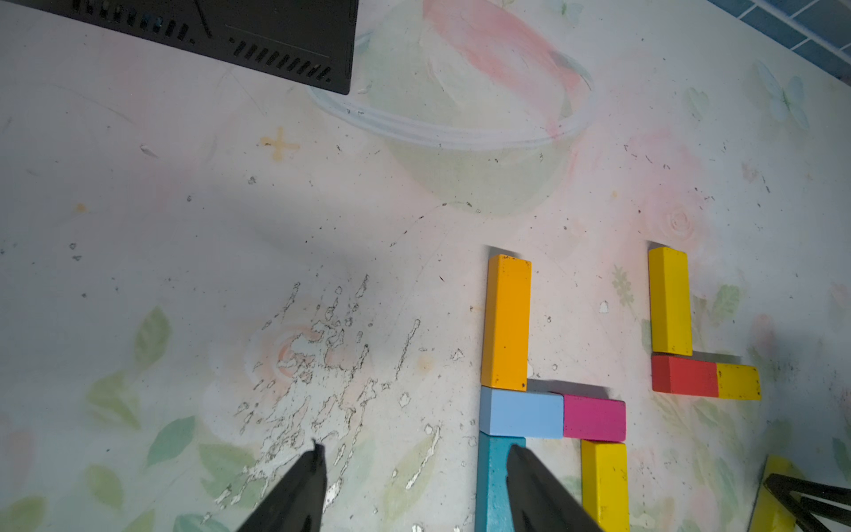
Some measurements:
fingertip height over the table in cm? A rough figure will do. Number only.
11
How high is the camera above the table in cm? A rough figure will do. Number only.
20
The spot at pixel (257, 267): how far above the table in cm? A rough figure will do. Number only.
0
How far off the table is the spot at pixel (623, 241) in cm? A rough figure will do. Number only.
0
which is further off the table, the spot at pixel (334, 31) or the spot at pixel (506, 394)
spot at pixel (334, 31)
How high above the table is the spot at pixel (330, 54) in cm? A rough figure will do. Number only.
3
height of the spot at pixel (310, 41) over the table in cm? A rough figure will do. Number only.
3
